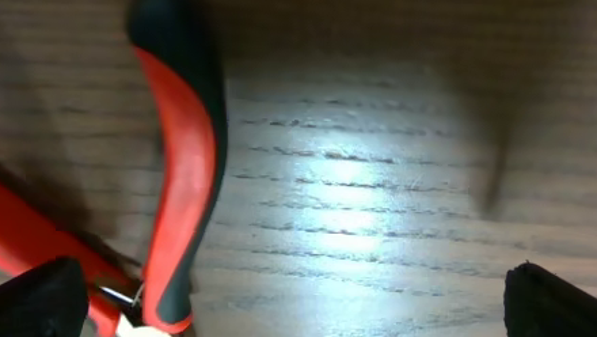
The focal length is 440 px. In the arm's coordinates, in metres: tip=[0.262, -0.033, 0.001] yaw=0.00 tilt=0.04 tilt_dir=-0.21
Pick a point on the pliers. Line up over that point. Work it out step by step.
Pliers: at (183, 182)
Spot straight below the gripper: (290, 237)
Error right in the image ≈ -0.021 m
Error up in the image ≈ 0.024 m
Image right, in the arm's axes = (cos(yaw), sin(yaw)) = (cos(0.00), sin(0.00)) = (1.000, 0.000)
Image up, in the arm's axes = (-sin(yaw), cos(yaw)) = (0.000, 1.000)
Move = error right * image right + error up * image up = -0.021 * (1.000, 0.000) + 0.024 * (0.000, 1.000) = (-0.021, 0.024) m
Goal = tip + move = (0.262, -0.033) + (-0.021, 0.024) = (0.241, -0.009) m
Length of the move = sqrt((-0.021)^2 + 0.024^2) = 0.032 m
Already lined up (within 0.02 m)? 0.032 >= 0.02, so no
